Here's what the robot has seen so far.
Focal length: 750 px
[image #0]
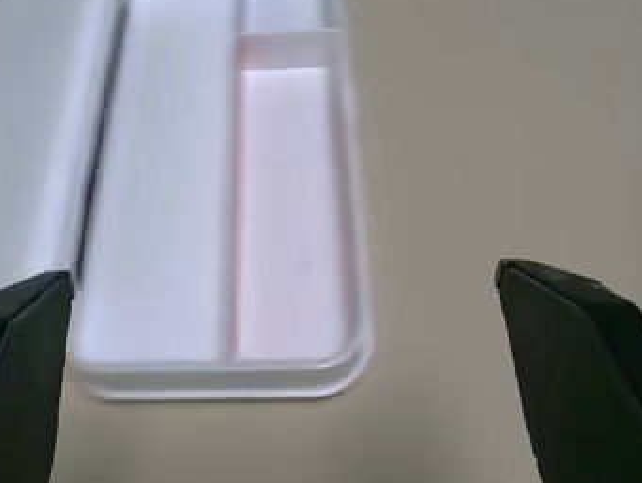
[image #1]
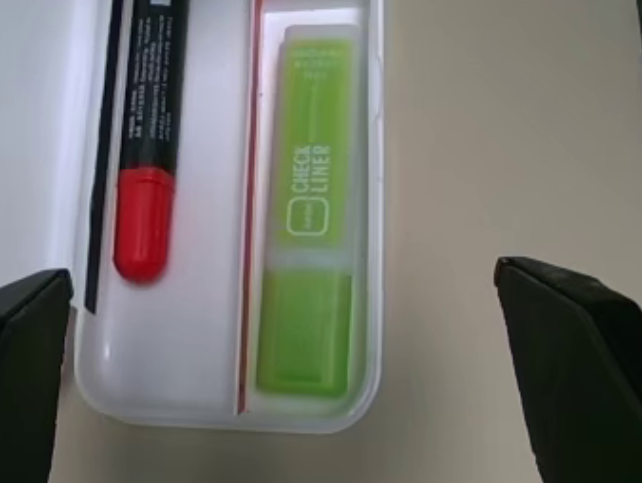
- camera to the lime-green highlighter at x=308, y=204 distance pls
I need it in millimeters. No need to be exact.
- ~225 mm
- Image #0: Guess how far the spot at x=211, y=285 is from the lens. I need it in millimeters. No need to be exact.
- ~218 mm
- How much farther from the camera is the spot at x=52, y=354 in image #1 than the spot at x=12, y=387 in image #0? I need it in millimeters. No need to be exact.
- 21 mm
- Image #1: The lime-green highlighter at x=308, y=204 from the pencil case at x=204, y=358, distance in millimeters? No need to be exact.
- ~55 mm
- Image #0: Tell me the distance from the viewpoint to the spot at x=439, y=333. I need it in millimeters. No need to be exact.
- ~214 mm
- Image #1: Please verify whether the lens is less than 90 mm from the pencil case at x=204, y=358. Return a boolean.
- False
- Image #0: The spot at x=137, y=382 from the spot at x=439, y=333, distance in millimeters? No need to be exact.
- ~85 mm
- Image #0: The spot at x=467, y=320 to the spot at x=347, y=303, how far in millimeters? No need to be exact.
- ~34 mm
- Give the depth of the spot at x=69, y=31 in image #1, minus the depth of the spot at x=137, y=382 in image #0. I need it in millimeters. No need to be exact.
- 36 mm
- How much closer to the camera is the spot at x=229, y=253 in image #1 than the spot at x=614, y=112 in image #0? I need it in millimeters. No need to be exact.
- 47 mm
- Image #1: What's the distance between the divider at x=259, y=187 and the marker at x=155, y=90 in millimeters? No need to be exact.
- ~44 mm
